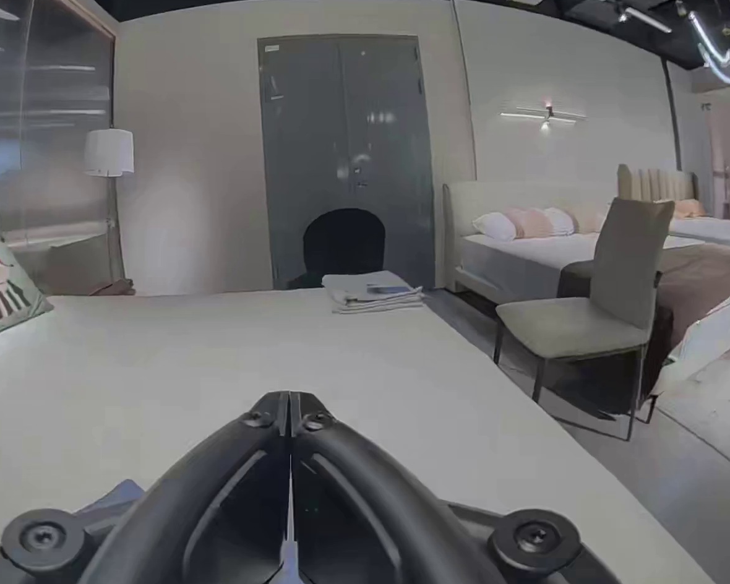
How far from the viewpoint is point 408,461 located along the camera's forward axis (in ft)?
1.558

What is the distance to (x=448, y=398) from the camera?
2.076 feet

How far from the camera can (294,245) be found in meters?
2.928

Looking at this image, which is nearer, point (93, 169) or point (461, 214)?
point (93, 169)

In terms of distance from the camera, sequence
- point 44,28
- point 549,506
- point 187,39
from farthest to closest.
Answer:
point 187,39
point 44,28
point 549,506

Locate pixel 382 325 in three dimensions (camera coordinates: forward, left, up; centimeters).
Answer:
(100.4, -5.1, -9.4)

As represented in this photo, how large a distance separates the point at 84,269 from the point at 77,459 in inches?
91.65

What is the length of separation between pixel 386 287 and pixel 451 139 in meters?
2.285

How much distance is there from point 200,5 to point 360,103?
5.884 ft

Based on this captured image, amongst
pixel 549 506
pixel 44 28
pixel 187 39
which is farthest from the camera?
pixel 187 39

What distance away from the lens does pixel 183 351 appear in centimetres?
79.9

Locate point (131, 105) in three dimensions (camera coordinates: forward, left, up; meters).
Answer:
(2.305, 2.023, 1.623)

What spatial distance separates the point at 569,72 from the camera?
2.979 metres

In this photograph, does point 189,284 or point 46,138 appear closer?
point 46,138

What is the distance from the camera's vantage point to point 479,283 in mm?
2621

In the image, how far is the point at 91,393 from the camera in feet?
1.819

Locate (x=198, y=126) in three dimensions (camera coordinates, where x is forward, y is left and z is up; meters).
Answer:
(2.491, 1.379, 1.387)

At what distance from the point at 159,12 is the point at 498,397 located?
3.764 metres

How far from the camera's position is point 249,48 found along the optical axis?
7.875 feet

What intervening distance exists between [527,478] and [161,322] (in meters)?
1.052

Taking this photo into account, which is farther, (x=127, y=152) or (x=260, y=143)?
(x=260, y=143)

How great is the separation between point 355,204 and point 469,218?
991 mm

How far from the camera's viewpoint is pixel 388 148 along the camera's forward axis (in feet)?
9.404
